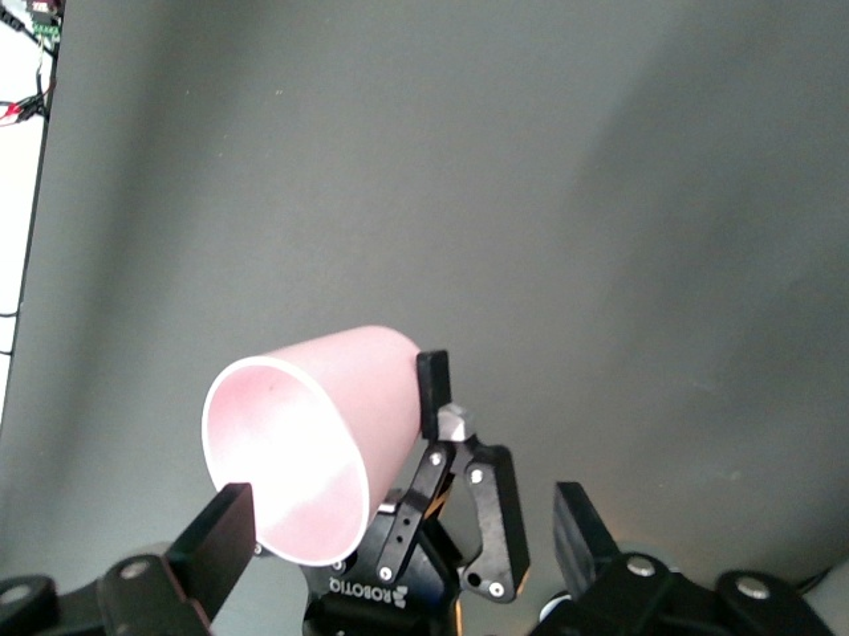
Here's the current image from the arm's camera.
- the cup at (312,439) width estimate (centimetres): 8
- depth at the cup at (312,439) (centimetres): 22
